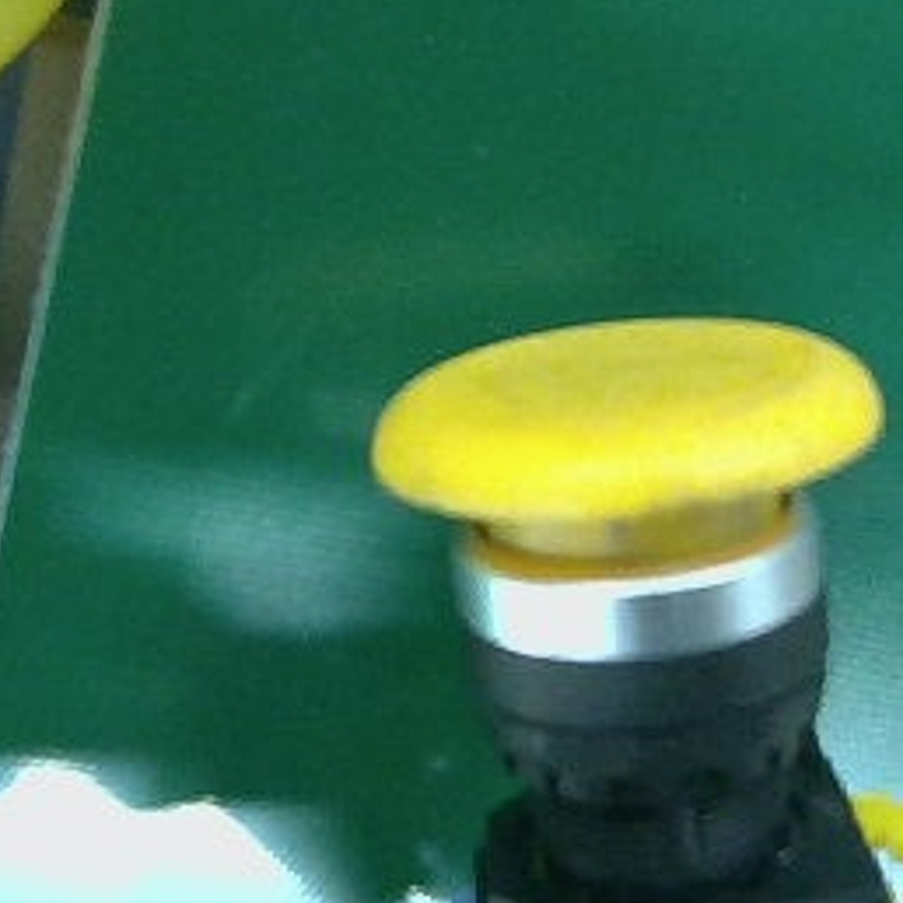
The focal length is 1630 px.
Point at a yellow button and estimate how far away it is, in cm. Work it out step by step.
Location: (593, 442)
Endpoints: (376, 439), (873, 439)
Size in pixels = 873 - 376 = 497 px
Physical size ≈ 4.0 cm
Depth = focal length * physical size / size in pixels = 1630 * 4.0 / 497 = 13.1 cm
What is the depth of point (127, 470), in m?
0.148
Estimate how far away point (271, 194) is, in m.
0.145
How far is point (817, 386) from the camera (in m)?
0.128
